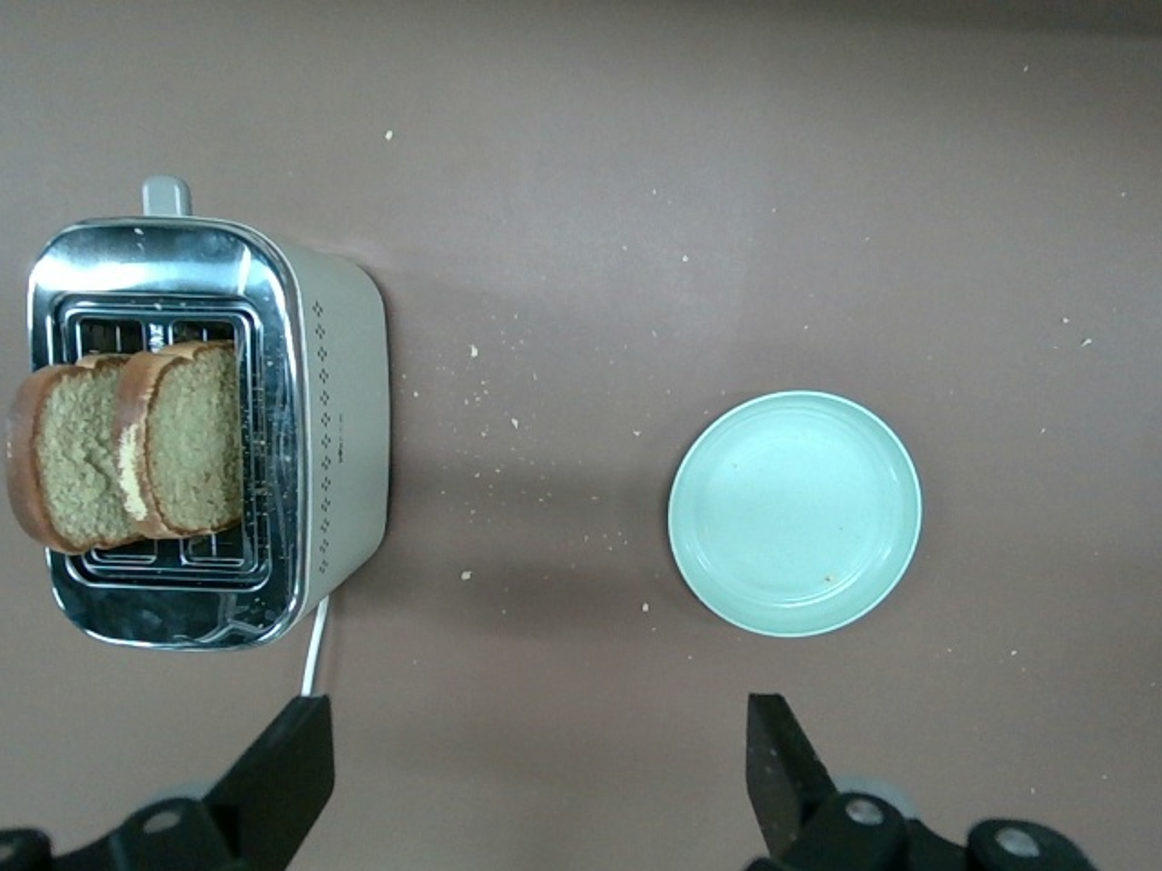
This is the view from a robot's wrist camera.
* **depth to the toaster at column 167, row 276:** 38 centimetres
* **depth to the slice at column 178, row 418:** 36 centimetres
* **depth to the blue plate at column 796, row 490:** 57 centimetres
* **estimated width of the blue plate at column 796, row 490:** 20 centimetres
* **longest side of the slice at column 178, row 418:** 10 centimetres
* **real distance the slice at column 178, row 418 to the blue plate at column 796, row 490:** 44 centimetres
